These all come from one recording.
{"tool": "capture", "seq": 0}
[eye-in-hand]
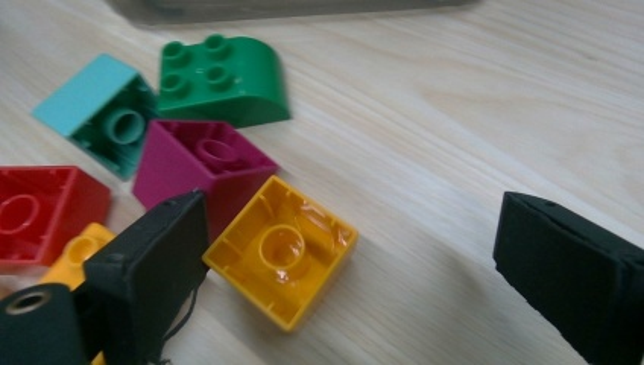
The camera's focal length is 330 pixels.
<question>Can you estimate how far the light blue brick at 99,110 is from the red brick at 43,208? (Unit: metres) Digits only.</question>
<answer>0.036</answer>
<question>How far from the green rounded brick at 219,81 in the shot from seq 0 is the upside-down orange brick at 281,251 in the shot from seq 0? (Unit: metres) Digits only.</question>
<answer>0.065</answer>
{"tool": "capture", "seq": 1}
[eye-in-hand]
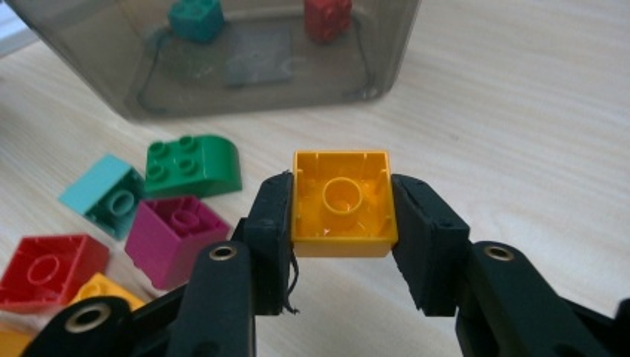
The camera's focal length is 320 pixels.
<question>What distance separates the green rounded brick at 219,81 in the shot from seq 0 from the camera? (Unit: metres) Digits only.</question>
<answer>0.119</answer>
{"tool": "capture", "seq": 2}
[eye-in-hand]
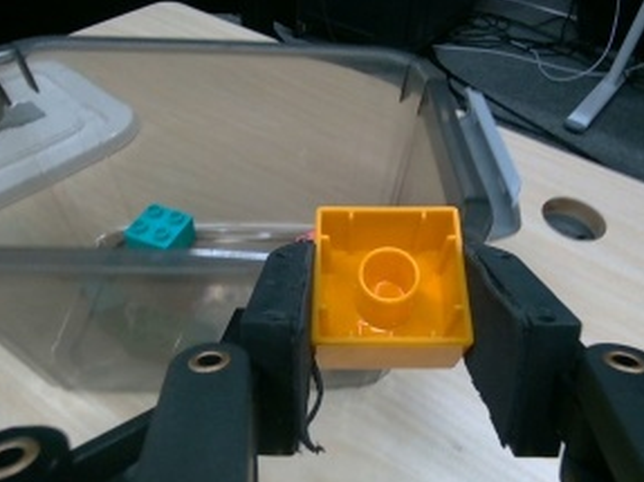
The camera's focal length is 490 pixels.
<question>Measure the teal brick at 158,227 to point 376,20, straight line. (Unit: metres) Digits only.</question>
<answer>1.651</answer>
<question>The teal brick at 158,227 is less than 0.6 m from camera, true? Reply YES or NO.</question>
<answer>YES</answer>
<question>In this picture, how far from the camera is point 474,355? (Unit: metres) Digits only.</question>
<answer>0.090</answer>
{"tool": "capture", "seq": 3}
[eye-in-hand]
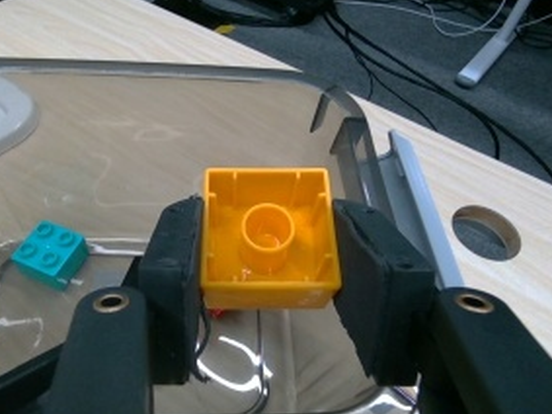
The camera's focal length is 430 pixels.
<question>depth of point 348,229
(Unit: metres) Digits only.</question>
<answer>0.091</answer>
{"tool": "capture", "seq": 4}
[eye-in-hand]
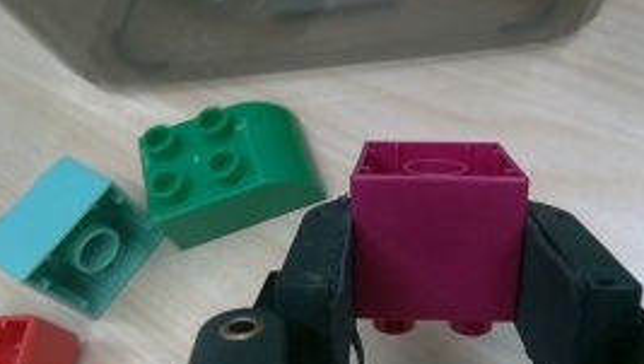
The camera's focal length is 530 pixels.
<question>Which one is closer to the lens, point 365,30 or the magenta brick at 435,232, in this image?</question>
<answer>magenta brick at 435,232</answer>
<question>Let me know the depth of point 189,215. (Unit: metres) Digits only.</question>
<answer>0.152</answer>
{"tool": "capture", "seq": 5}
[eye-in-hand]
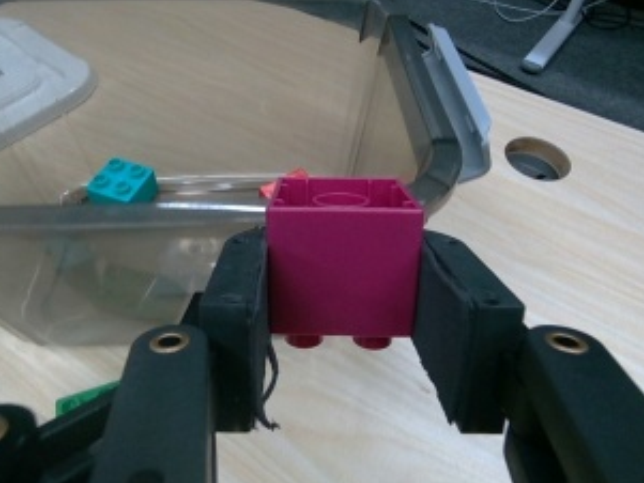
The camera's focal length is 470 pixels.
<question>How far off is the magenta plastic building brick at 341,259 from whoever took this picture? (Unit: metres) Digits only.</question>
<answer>0.092</answer>
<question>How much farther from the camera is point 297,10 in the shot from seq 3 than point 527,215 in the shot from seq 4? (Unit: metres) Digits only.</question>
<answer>1.606</answer>
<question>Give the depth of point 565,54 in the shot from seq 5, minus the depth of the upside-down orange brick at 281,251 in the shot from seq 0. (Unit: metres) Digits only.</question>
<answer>1.571</answer>
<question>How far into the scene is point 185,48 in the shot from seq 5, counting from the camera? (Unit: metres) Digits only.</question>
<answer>0.263</answer>
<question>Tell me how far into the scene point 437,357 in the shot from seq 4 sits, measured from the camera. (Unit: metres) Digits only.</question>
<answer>0.133</answer>
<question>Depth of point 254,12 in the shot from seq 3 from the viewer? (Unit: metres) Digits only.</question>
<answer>1.713</answer>
